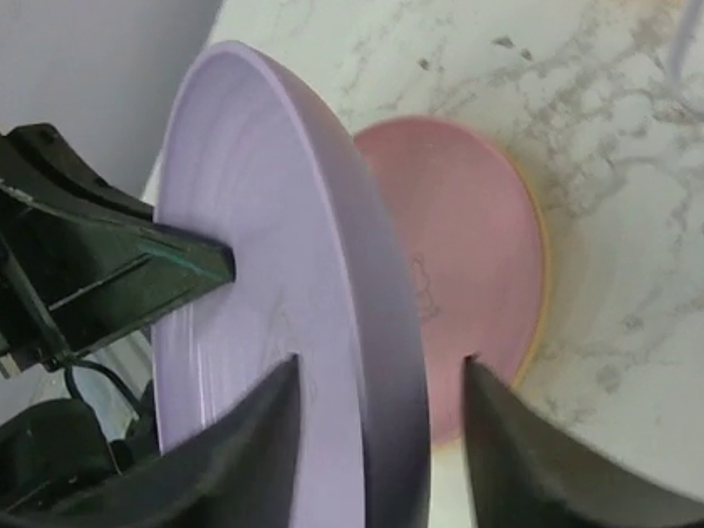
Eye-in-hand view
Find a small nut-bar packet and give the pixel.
There isn't a small nut-bar packet in this view.
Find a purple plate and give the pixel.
(252,317)
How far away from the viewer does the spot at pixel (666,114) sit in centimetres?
Depth: 32.2 centimeters.
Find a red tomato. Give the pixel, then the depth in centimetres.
This photo doesn't show any red tomato.
